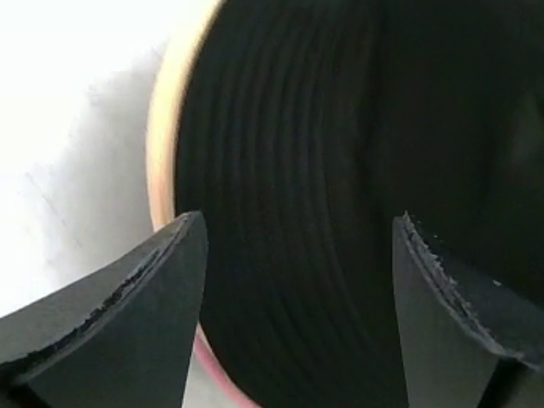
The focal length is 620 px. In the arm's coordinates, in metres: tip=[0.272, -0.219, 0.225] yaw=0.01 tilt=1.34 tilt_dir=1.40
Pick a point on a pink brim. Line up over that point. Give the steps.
Pink brim: pixel (234, 397)
Where the gripper would land: (64, 317)
Error right in the picture: about 0.051 m
Error up in the picture: about -0.037 m
Picture right, in the arm's axes = (cos(yaw), sin(yaw)) = (cos(0.01), sin(0.01)) = (1.000, 0.010)
Picture up, in the arm's axes = (-sin(yaw), cos(yaw)) = (-0.010, 1.000)
Move = error right * picture right + error up * picture up = 0.051 * (1.000, 0.010) + (-0.037) * (-0.010, 1.000) = (0.051, -0.036) m
Goal = tip + move = (0.272, -0.219) + (0.051, -0.036) = (0.323, -0.255) m
Distance to move = sqrt(0.051^2 + (-0.036)^2) = 0.062 m
Lined up to begin with (within 0.02 m)? 0.062 >= 0.02, so no
